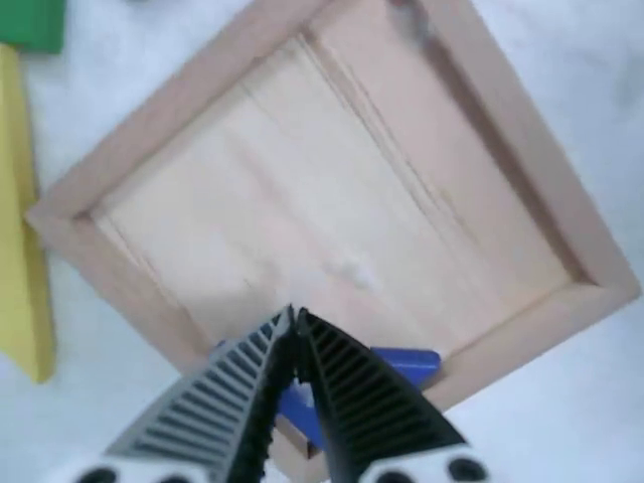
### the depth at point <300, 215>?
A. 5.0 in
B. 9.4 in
A

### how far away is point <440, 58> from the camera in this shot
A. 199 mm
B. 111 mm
B

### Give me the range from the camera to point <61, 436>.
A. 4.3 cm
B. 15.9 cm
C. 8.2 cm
B

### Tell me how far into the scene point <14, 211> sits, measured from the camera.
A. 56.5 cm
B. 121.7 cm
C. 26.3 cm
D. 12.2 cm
D

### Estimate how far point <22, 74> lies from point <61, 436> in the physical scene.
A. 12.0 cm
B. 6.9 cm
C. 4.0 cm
A

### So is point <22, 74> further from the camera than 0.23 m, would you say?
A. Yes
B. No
B

